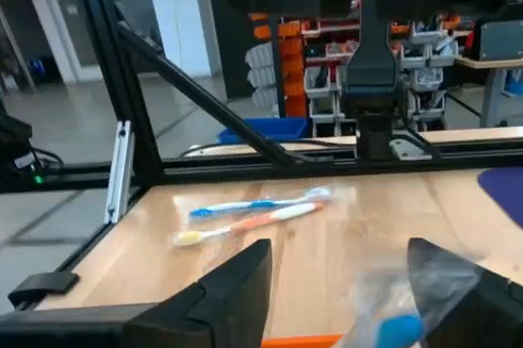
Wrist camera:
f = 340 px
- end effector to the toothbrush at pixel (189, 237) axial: 26.7 centimeters
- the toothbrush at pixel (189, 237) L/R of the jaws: left
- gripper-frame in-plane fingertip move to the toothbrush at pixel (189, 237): 15.0 centimeters to the left, 13.8 centimeters down
